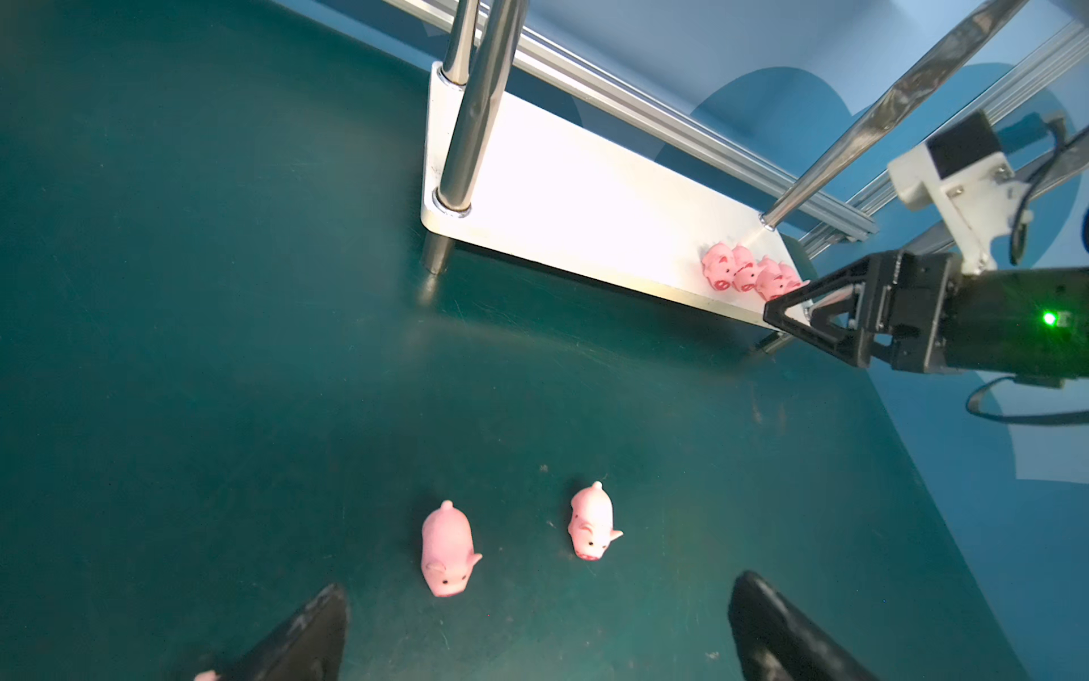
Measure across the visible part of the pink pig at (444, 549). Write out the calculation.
True size ≈ 2.9 cm
Edge pixels: (422, 558), (471, 539)
Apparent size = √((471 - 422)² + (558 - 539)²) = 53 px
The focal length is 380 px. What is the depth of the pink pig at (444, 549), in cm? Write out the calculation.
Distance = focal length × true size / apparent size = 380 × 2.9 / 53 = 20.8 cm
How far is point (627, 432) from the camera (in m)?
0.352
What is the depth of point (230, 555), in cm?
19.9
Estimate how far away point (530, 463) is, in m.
0.296
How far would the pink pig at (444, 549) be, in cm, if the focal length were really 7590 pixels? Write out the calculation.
Distance = focal length × true size / apparent size = 7590 × 2.9 / 53 = 415.3 cm
